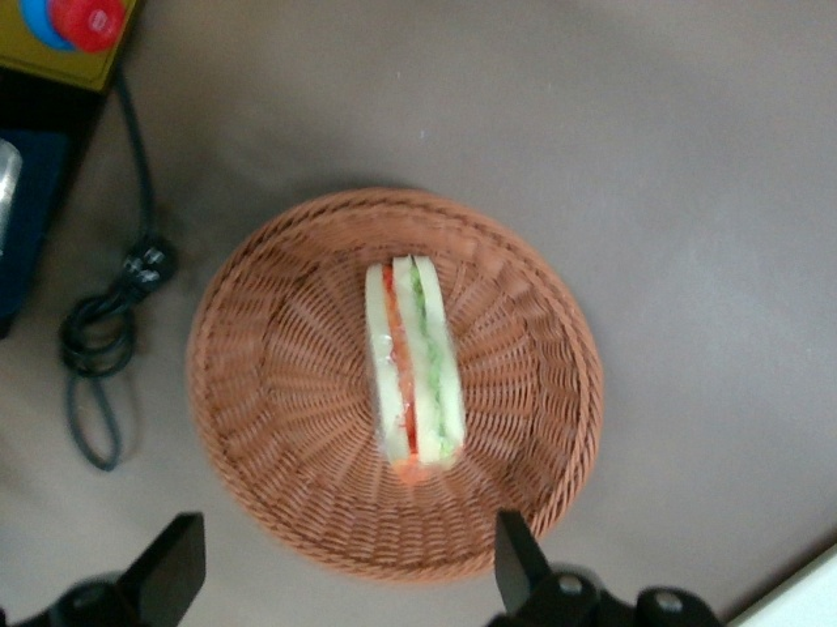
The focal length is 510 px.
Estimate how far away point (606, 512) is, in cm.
40.8
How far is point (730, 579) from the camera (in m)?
0.406
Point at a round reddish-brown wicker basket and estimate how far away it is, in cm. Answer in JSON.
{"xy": [250, 393], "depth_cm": 39.2}
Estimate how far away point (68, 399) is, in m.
0.437
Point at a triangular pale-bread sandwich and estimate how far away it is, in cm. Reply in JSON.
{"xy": [412, 366], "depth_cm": 30.7}
